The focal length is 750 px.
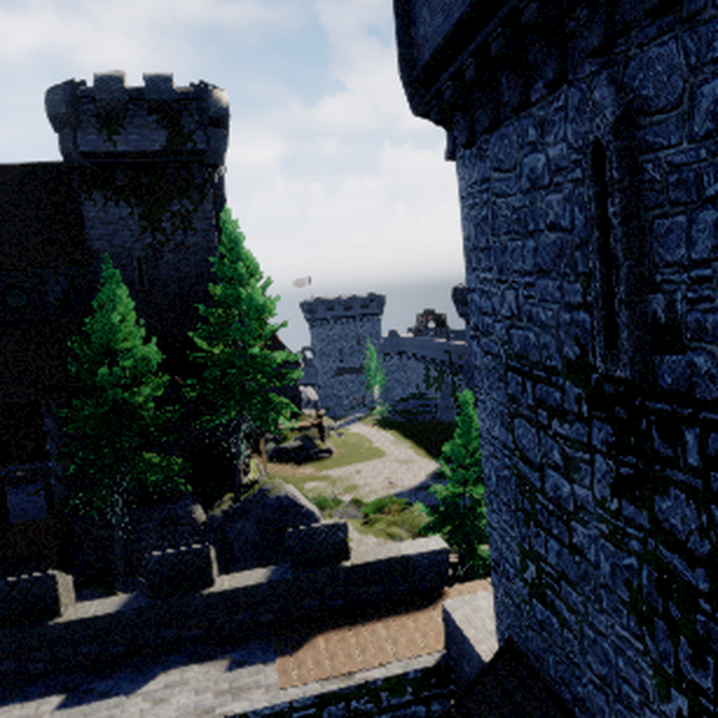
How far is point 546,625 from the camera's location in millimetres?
9471

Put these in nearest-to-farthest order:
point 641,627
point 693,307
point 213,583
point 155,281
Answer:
point 693,307 → point 641,627 → point 213,583 → point 155,281

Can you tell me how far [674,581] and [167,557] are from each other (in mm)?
13227

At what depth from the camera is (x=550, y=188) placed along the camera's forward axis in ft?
25.9

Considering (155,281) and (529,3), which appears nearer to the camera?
(529,3)

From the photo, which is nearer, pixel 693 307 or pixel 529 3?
pixel 693 307

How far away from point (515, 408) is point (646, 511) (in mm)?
3330

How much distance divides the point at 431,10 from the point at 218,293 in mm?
26940

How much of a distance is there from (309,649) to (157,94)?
30700 mm

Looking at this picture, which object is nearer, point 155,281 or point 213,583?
point 213,583

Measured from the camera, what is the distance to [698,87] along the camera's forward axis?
16.8 feet

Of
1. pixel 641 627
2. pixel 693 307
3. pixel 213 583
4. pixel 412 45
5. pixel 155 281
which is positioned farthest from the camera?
pixel 155 281

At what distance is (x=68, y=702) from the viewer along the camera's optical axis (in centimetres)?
1546

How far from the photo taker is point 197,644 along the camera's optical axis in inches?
677

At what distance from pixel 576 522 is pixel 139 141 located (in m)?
35.8

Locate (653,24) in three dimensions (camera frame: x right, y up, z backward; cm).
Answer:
(236, 267, -561)

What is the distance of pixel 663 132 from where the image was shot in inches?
222

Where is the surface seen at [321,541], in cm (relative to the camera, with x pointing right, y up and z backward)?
(-68, -420, -1779)

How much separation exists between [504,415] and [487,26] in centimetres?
497

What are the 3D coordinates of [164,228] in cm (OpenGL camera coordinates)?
(-926, 664, -4022)

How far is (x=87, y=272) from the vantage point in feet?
131

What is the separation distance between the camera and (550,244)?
804 centimetres

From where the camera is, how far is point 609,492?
23.8ft
